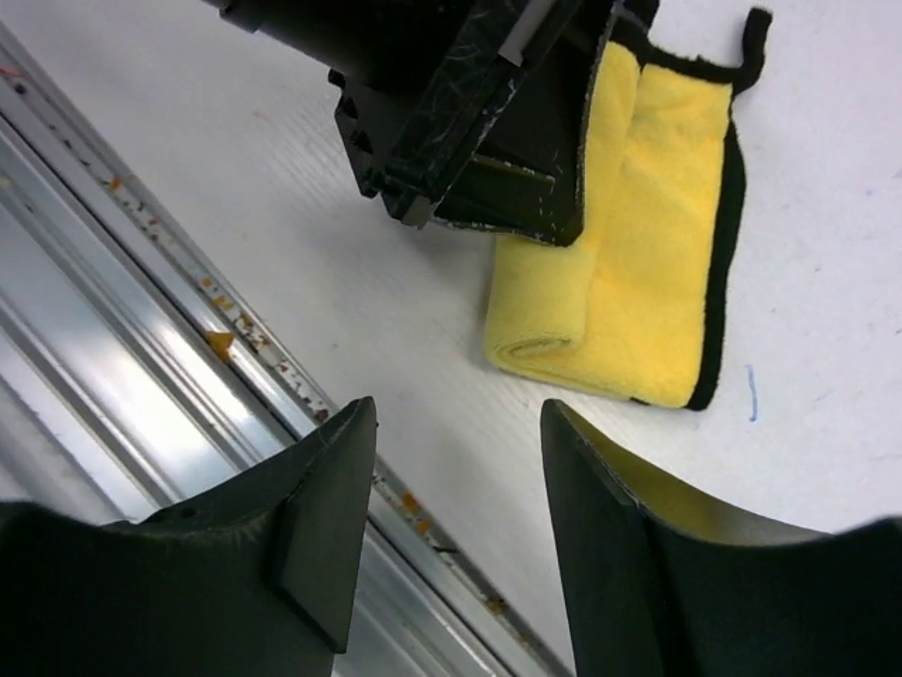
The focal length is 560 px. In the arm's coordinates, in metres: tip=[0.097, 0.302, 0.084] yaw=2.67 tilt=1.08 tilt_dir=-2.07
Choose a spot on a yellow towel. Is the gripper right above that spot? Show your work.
Yellow towel: pixel (615, 313)
Spot straight below the gripper: (449, 429)
Error right in the picture ≈ 0.065 m
Error up in the picture ≈ 0.044 m
Picture right, in the arm's axes = (cos(yaw), sin(yaw)) = (cos(2.67), sin(2.67)) = (-0.891, 0.454)
Picture up, in the arm's axes = (-sin(yaw), cos(yaw)) = (-0.454, -0.891)
Move = error right · picture right + error up · picture up = 0.065 · (-0.891, 0.454) + 0.044 · (-0.454, -0.891) = (-0.078, -0.010) m
Goal = tip + move = (0.097, 0.302) + (-0.078, -0.010) = (0.019, 0.292) m
Length of the move = √((-0.078)² + (-0.010)²) = 0.079 m
Lined up (within 0.02 m)? 0.079 ≥ 0.02, so no
